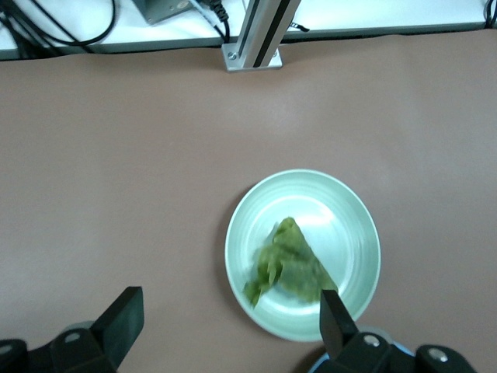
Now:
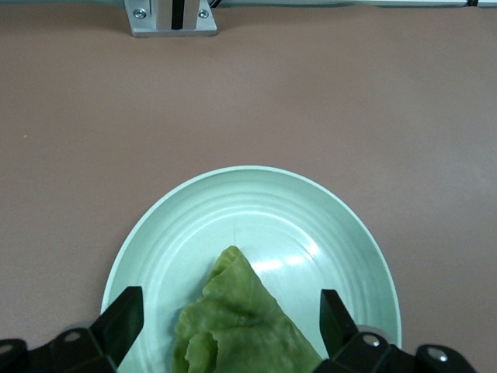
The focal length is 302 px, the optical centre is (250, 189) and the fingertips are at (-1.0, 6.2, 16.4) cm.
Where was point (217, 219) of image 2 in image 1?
[280, 199]
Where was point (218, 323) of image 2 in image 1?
[279, 257]
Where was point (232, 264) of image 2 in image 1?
[291, 228]
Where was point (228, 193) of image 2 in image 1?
[286, 184]
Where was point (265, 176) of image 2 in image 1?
[309, 176]
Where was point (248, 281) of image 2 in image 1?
[298, 237]
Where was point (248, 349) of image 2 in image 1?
[296, 270]
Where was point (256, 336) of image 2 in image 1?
[300, 265]
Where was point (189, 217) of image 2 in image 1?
[264, 198]
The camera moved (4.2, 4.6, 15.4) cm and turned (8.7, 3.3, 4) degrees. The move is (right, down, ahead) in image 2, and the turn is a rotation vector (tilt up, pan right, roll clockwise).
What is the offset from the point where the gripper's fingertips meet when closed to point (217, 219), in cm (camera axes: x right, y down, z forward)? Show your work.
In image 1: (280, 199)
Lens distortion: small
Without the rotation = (280, 199) rotated by (-8.7, -3.3, -4) degrees = (265, 244)
Parallax in x = 265 − 217 = 48 px
Pixels from centre = 265 − 250 = 15 px
Depth = (focal length × move right − pixels from centre × move ahead) / parallax = (302 × 4.2 − 15 × 15.4) / 48 = (1268.4 − 231) / 48 = 1037.4 / 48 = 21.6 cm
Right of the camera = (x − centre x) × depth / focal length = (217 − 250) × 21.6 / 302 = -2.4 cm
Down from the camera = (y − centre y) × depth / focal length = (219 − 189) × 21.6 / 302 = 2.1 cm
Offset = (right, down, depth) − fingertips = (-2.4, 2.1, 21.6) − (-1.0, 6.2, 16.4) = (-1.4, -4.1, 5.2) cm
Between the fingers? no
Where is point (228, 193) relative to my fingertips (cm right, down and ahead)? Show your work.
In image 1: (286, 184)
Lens distortion: small
Without the rotation = (286, 184) rotated by (-8.7, -3.3, -4) degrees = (270, 228)
Parallax in x = 270 − 228 = 42 px
Pixels from centre = 270 − 250 = 20 px
Depth = (focal length × move right − pixels from centre × move ahead) / parallax = (302 × 4.2 − 20 × 15.4) / 42 = (1268.4 − 308) / 42 = 960.4 / 42 = 22.9 cm
Right of the camera = (x − centre x) × depth / focal length = (228 − 250) × 22.9 / 302 = -1.7 cm
Down from the camera = (y − centre y) × depth / focal length = (193 − 189) × 22.9 / 302 = 0.3 cm
Offset = (right, down, depth) − fingertips = (-1.7, 0.3, 22.9) − (-1.0, 6.2, 16.4) = (-0.7, -5.9, 6.5) cm
Between the fingers? no
